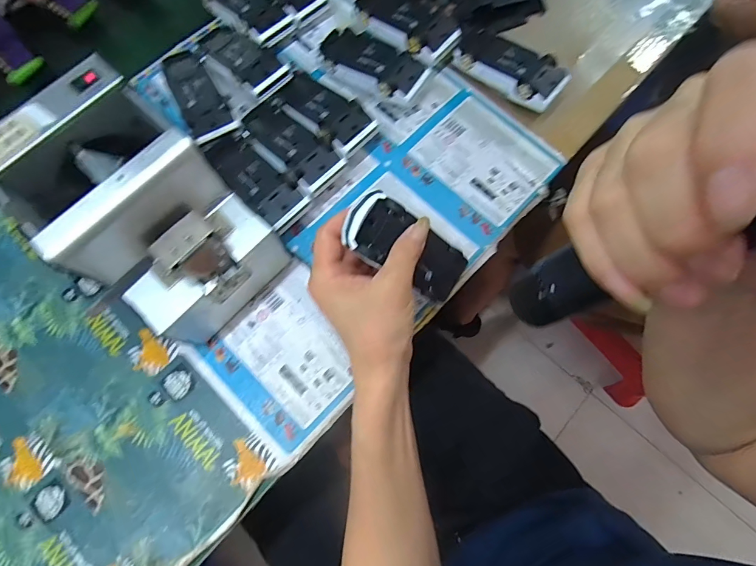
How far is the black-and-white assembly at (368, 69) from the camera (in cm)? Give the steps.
Endpoints: (322, 41), (419, 88)
True size ≈ 12.4 cm
Apparent size = √((419 - 322)² + (88 - 41)²) = 108 px
Focal length ≈ 380 px
Distance = focal length · true size / apparent size = 380 · 12.4 / 108 = 43.6 cm
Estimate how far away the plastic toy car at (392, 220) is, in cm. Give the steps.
Endpoints: (350, 209), (454, 287)
True size ≈ 11.2 cm
Apparent size = √((454 - 350)² + (287 - 209)²) = 130 px
Distance = focal length · true size / apparent size = 380 · 11.2 / 130 = 32.7 cm
